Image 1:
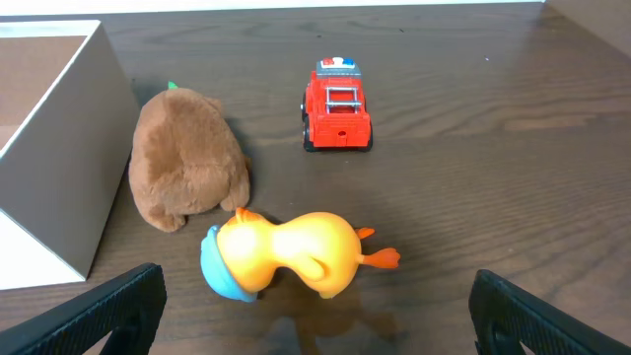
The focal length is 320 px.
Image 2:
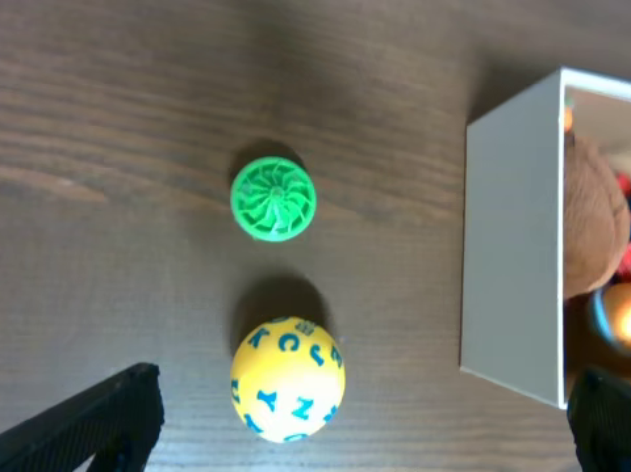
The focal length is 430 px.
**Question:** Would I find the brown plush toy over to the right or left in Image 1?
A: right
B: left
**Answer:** B

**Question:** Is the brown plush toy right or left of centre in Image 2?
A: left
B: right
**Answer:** B

